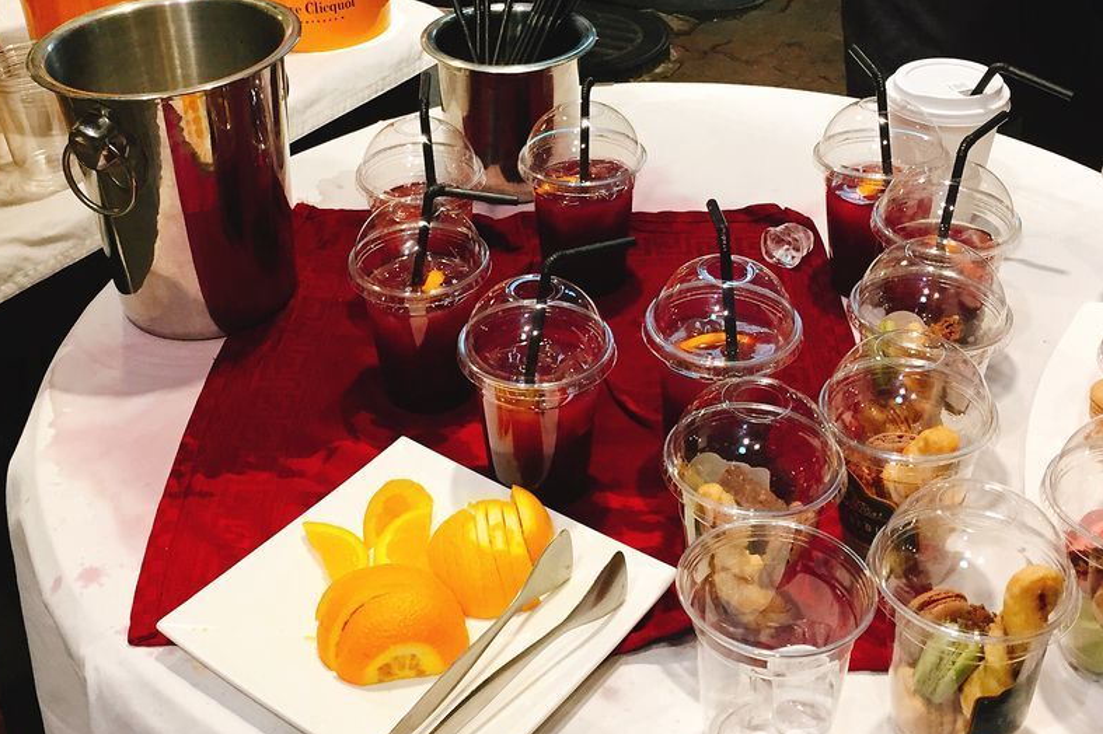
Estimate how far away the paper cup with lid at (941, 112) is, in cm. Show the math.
Opposite edges: (888, 107), (1010, 107)
Actual size ~ 12.4 cm
Apparent size = 1010 - 888 = 122 px
Focal length ~ 1360 px
Depth = focal length * actual size / apparent size = 1360 * 12.4 / 122 = 138.2 cm
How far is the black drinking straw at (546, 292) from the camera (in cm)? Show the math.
Opposite edges: (630, 236), (524, 381)
Actual size ~ 14.8 cm
Apparent size = sqrt((630 - 524)**2 + (381 - 236)**2) = 180 px
Depth = focal length * actual size / apparent size = 1360 * 14.8 / 180 = 111.8 cm
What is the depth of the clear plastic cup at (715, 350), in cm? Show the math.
Opposite edges: (661, 393), (801, 318)
Actual size ~ 13.4 cm
Apparent size = sqrt((801 - 661)**2 + (393 - 318)**2) = 159 px
Depth = focal length * actual size / apparent size = 1360 * 13.4 / 159 = 114.6 cm
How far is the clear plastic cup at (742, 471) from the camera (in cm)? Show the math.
Opposite edges: (662, 463), (845, 463)
Actual size ~ 13.7 cm
Apparent size = 845 - 662 = 183 px
Depth = focal length * actual size / apparent size = 1360 * 13.7 / 183 = 101.8 cm
